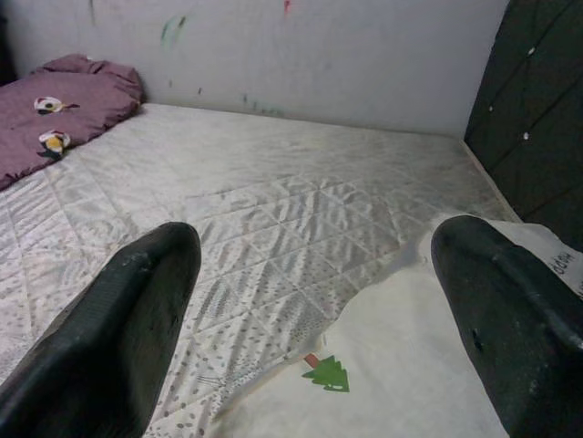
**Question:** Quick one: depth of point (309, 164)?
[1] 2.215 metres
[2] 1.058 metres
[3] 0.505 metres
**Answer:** [2] 1.058 metres

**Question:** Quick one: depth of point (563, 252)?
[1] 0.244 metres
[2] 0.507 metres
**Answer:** [2] 0.507 metres

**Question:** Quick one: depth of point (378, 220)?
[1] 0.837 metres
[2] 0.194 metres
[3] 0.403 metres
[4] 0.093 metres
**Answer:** [1] 0.837 metres

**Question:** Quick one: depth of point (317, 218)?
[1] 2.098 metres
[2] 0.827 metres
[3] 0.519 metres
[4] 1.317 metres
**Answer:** [2] 0.827 metres

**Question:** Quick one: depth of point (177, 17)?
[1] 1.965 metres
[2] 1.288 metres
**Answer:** [2] 1.288 metres

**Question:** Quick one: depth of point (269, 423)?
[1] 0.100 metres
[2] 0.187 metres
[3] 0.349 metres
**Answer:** [3] 0.349 metres

